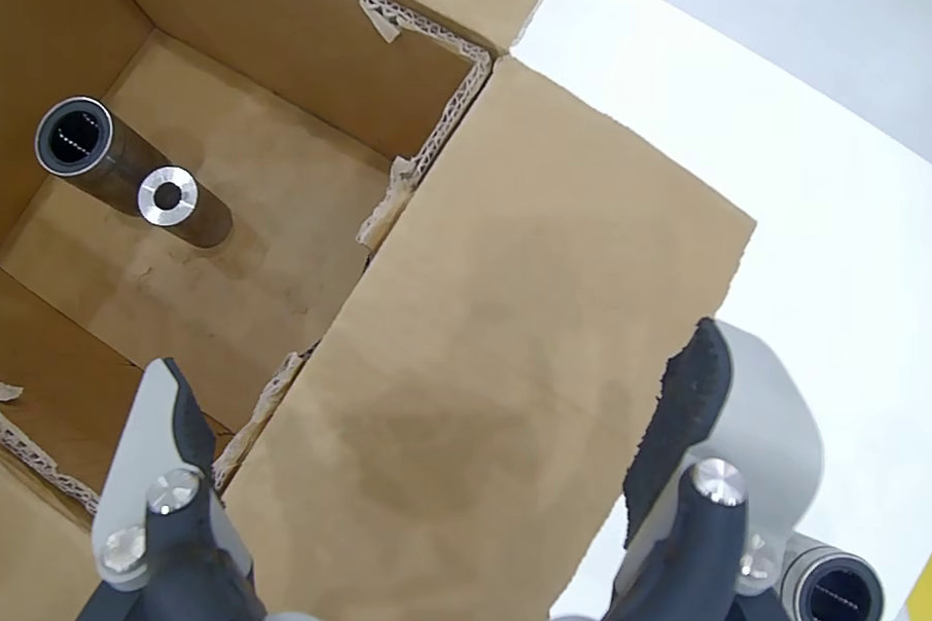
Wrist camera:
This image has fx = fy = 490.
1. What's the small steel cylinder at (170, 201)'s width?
0.033 meters
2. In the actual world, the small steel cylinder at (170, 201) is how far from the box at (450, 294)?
0.227 meters
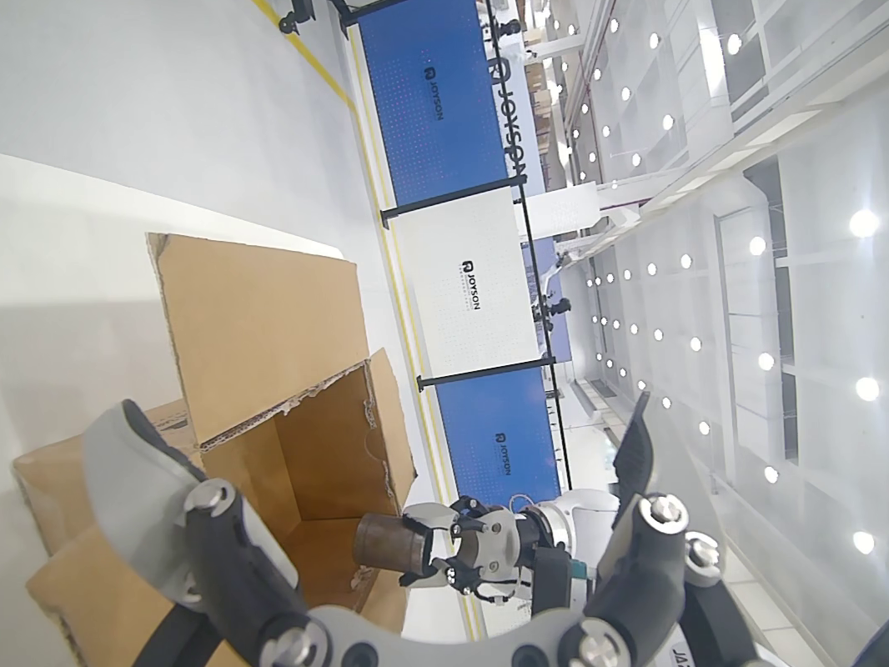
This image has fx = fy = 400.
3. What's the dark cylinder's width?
0.048 meters
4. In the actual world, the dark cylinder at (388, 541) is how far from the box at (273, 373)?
0.192 meters
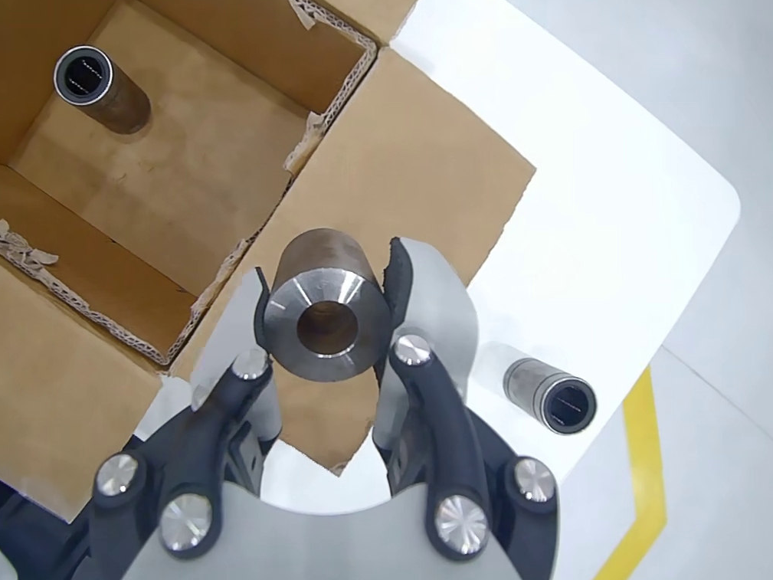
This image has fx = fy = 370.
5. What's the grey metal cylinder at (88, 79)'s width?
0.048 meters
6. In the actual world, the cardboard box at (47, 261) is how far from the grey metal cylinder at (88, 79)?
0.187 meters
